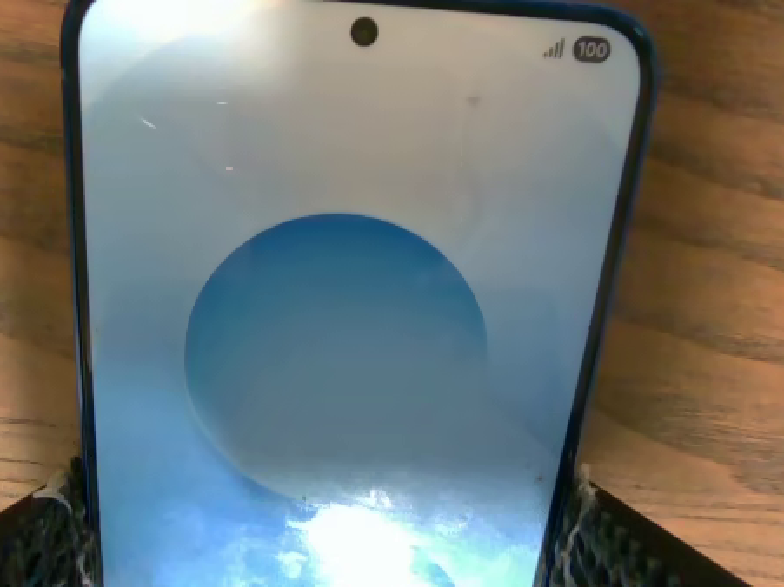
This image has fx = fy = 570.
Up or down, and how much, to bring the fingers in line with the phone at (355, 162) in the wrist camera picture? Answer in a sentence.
The gripper's vertical error to the phone, expressed in its own frame, is 0.058 metres up.
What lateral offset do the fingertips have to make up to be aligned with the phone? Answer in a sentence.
Measured sideways from the fingers, the position of the phone is 0.004 metres to the right.
